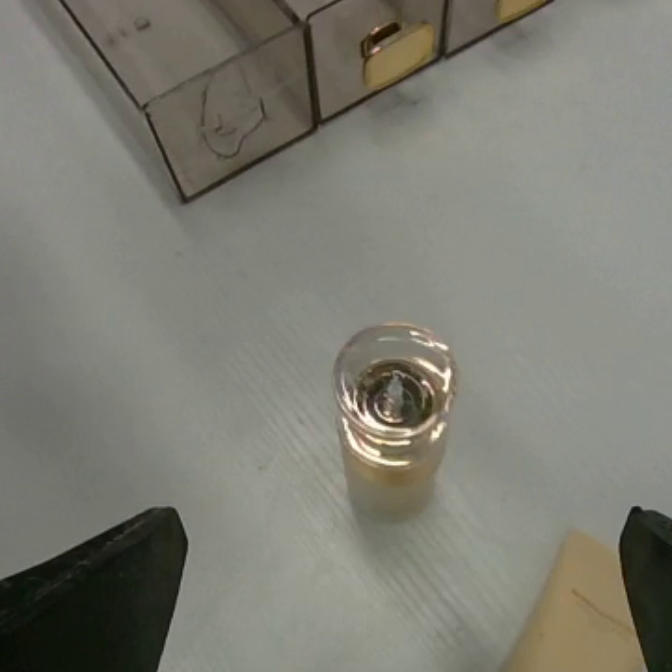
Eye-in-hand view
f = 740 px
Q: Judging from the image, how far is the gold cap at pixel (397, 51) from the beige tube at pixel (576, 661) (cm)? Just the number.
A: 27.5
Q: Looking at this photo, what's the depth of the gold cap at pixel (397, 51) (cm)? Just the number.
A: 33.5
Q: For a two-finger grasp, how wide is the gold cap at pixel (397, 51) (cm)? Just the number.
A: 2.5
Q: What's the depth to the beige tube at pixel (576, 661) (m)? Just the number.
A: 0.272
